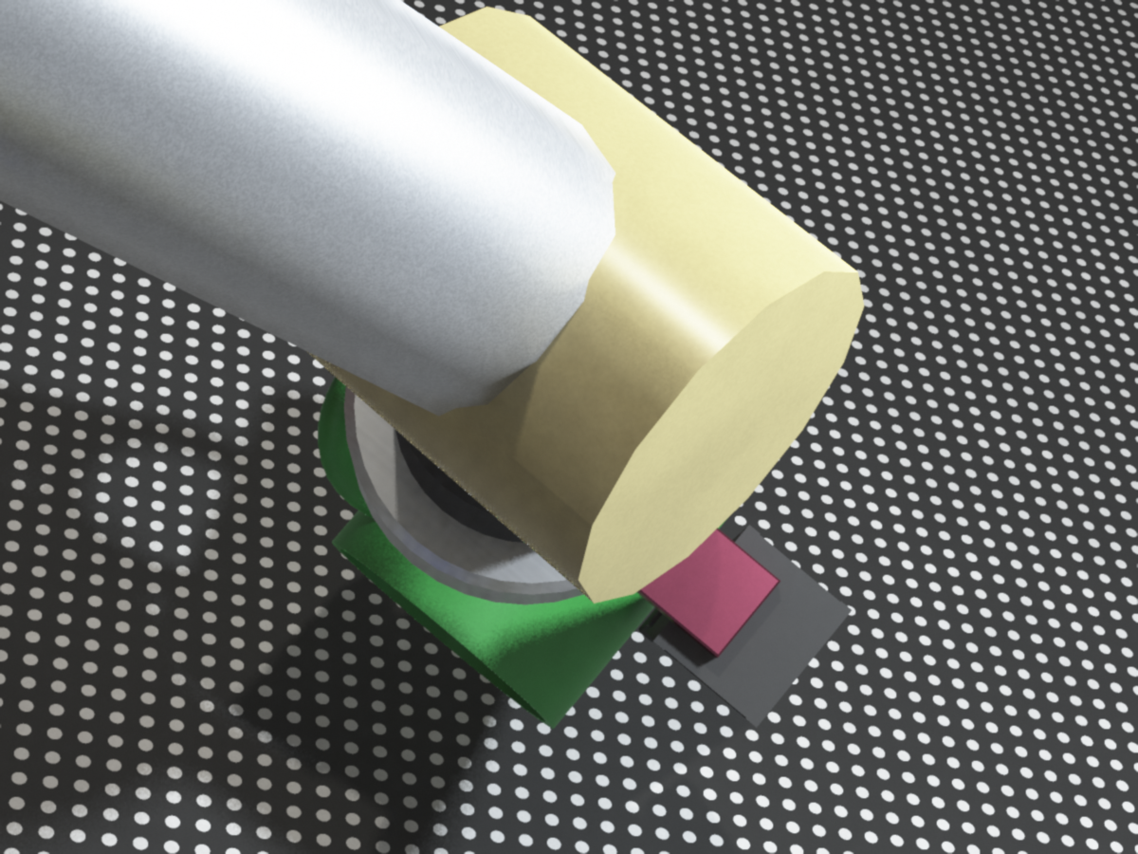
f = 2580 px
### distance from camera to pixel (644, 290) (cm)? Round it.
Approx. 38 cm

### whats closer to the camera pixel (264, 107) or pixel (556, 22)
Pixel (264, 107)

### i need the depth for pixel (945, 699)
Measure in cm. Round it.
Approx. 82 cm

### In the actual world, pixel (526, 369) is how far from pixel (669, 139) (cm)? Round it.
Approx. 5 cm

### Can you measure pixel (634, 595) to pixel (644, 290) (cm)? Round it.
Approx. 30 cm

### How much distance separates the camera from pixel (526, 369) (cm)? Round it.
Approx. 39 cm

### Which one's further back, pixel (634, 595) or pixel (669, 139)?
Pixel (634, 595)

